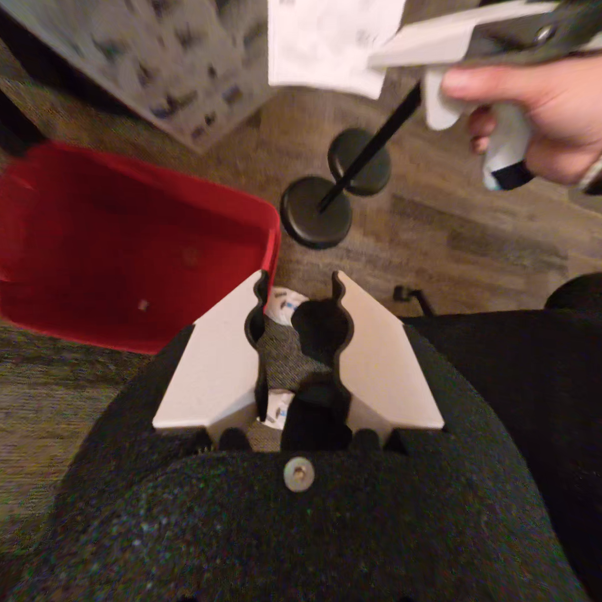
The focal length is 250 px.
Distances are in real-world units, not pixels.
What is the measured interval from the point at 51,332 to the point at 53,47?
1.236 ft

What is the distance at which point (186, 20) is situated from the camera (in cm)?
33.8

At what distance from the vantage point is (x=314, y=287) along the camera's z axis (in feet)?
2.684

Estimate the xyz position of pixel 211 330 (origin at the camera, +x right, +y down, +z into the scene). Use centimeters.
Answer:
(-3.2, 1.1, 9.2)

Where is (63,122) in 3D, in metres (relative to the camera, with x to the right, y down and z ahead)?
(-0.603, -0.455, 0.643)

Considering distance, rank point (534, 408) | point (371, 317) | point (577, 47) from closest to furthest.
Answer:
point (371, 317) → point (577, 47) → point (534, 408)

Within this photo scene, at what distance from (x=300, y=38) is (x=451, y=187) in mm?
1092

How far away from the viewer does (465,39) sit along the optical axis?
0.500 ft

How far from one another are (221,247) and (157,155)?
303 millimetres

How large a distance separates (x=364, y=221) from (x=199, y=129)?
580mm

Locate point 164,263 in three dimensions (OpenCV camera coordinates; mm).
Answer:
(-367, -102, 679)

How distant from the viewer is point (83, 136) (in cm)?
65.3

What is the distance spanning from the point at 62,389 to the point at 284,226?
2.343ft

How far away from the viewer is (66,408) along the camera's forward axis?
0.602 m

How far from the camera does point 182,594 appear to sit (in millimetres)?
37

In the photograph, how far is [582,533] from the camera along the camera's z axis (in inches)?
5.57

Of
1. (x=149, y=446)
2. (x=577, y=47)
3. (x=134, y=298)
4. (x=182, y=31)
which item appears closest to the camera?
(x=149, y=446)

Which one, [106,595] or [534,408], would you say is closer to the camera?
[106,595]

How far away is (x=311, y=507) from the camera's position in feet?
0.150

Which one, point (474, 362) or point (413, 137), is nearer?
point (474, 362)

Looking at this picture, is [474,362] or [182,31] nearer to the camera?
[474,362]

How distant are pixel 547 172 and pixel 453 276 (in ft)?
3.005

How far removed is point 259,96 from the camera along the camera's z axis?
1.770ft
